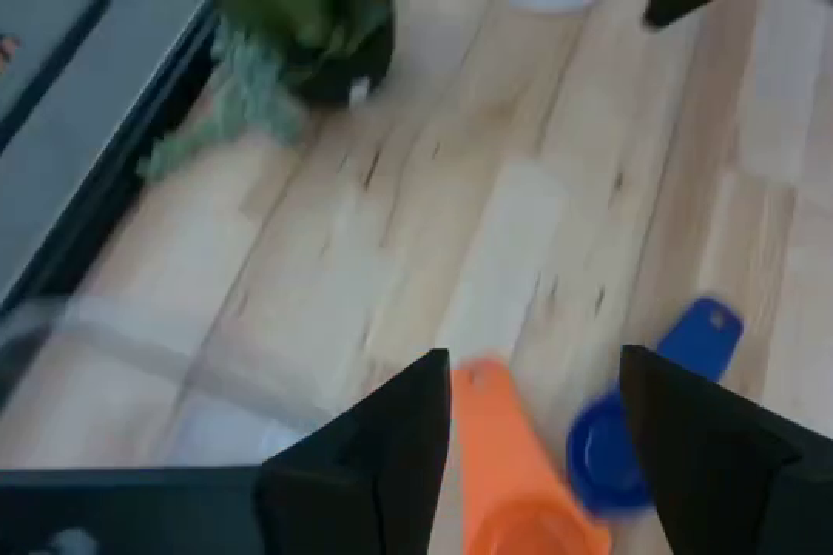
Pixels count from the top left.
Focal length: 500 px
Prompt: If a laser pointer held at the orange handle near 523,515 put its dot on the blue measuring cup near 698,344, in which direction across the image was it shining, left or right?
Response: right

Prompt: A tight bounding box around the orange handle near 523,515 must grow to also include the blue measuring cup near 698,344. Which side edge has to be pushed outward, the left or right one?
Response: right

Prompt: If the photo were flipped upside down, which of the orange handle near 523,515 or the blue measuring cup near 698,344 would end up nearer the top edge?
Response: the orange handle

